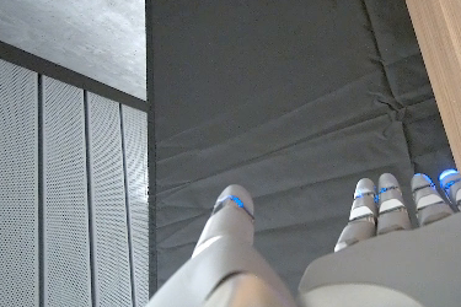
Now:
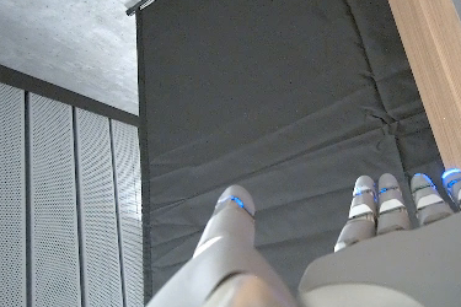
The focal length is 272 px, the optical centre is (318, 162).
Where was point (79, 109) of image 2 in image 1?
[90, 94]
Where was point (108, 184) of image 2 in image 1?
[118, 168]
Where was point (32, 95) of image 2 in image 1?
[45, 78]
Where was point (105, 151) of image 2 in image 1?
[114, 136]
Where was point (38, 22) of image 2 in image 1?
[50, 4]
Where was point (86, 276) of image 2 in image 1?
[96, 256]
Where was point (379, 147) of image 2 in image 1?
[385, 134]
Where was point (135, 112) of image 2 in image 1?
[144, 97]
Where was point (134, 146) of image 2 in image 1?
[143, 131]
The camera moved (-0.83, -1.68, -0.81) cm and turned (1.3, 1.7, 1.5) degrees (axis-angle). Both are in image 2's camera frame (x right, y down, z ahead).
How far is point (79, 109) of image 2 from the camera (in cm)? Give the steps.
Same point in image 1: (90, 94)
Lens distortion: small, but non-square pixels can throw off triangulation
Depth by eye ~ 146.2 cm
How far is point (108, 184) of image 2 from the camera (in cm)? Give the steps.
Same point in image 1: (118, 168)
Lens distortion: small
With the camera's turn undone = (118, 168) rotated by (-1.3, -1.7, -1.5) degrees = (105, 180)
Shift in y = 180 - 184 = -4 px, too small to triangulate
Depth by eye ~ 151.2 cm
